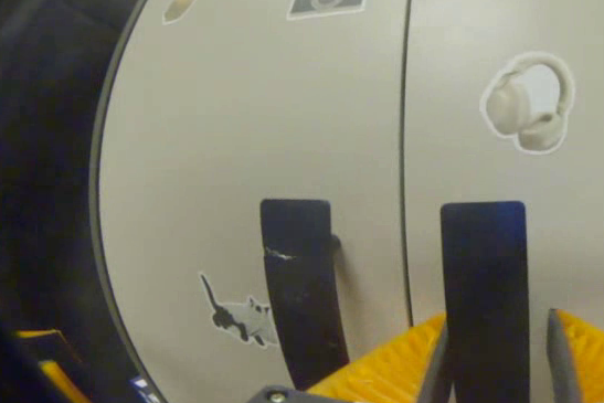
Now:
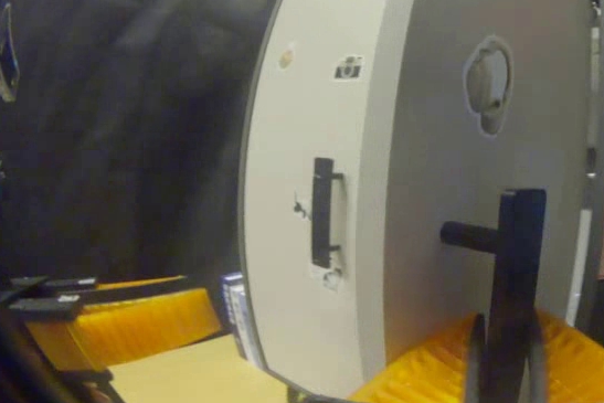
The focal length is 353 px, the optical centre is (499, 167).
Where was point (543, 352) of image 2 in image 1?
on the gripper
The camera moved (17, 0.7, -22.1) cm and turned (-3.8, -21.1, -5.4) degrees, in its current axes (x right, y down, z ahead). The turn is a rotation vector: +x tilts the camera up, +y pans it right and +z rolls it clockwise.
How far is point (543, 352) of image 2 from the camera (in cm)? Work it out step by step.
Same point in image 1: it moves with the camera, so can't triangulate
Depth by eye ≈ 10.5 cm
